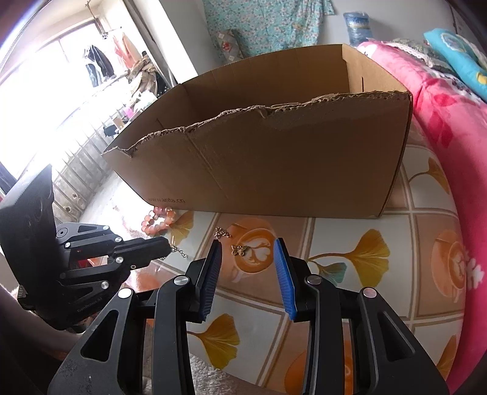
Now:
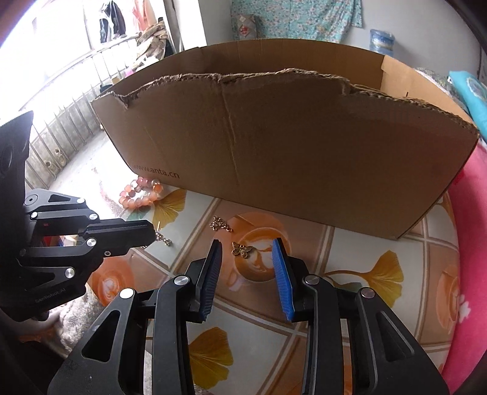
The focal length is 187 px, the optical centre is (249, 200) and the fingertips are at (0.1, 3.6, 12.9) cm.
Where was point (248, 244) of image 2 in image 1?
[244, 245]
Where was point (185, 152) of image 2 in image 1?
[182, 183]
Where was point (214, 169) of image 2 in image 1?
[206, 190]
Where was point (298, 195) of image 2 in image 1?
[272, 198]
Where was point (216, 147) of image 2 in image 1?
[201, 175]
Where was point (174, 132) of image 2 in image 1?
[169, 169]
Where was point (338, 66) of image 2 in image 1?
[303, 69]
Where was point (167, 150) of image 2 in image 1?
[169, 183]
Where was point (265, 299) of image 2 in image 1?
[262, 286]
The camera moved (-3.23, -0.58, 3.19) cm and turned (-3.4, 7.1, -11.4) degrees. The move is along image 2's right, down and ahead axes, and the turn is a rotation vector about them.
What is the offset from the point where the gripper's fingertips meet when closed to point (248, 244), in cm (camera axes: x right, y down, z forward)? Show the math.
In image 1: (244, 245)
Lens distortion: small
With the camera's turn undone = (244, 245) rotated by (3.4, -7.1, 11.4) degrees = (213, 230)
Shift in x = 213 - 248 = -35 px
Pixels from centre = 213 - 249 = -36 px
Depth = (focal length × move right - pixels from centre × move ahead) / shift = (187 × (-3.23) - (-36) × 3.19) / (-35) = (-604.01 - (-114.84)) / (-35) = -489.17 / (-35) = 14.0 cm
Right of the camera = (x - centre x) × depth / focal length = (248 - 249) × 14.0 / 187 = -0.1 cm
Down from the camera = (y - centre y) × depth / focal length = (244 - 200) × 14.0 / 187 = 3.3 cm
Offset = (right, down, depth) - fingertips = (-0.1, 3.3, 14.0) - (0.1, 3.6, 12.9) = (-0.2, -0.3, 1.1) cm
If I closed now, would that point be between the fingertips? maybe
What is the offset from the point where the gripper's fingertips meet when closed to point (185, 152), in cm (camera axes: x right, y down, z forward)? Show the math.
In image 1: (182, 183)
Lens distortion: small
With the camera's turn undone = (182, 183) rotated by (3.4, -7.1, 11.4) degrees = (160, 154)
Shift in x = 160 - 185 = -25 px
Pixels from centre = 160 - 249 = -89 px
Depth = (focal length × move right - pixels from centre × move ahead) / shift = (187 × (-3.23) - (-89) × 3.19) / (-25) = (-604.01 - (-283.91)) / (-25) = -320.1 / (-25) = 12.8 cm
Right of the camera ≈ -4.7 cm
Down from the camera ≈ -3.4 cm
Offset = (right, down, depth) - fingertips = (-4.7, -3.4, 12.8) - (0.1, 3.6, 12.9) = (-4.8, -7.0, -0.1) cm
If I closed now, would that point be between the fingertips? no
